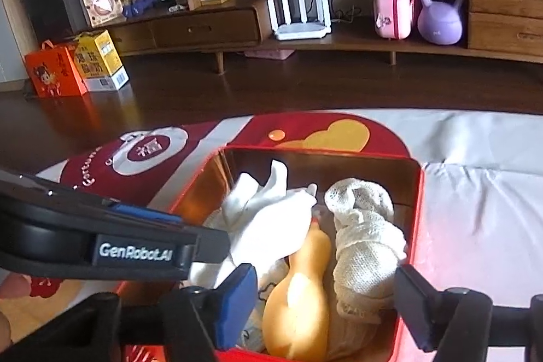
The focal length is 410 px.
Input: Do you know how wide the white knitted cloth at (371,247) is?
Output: About 0.045 m.
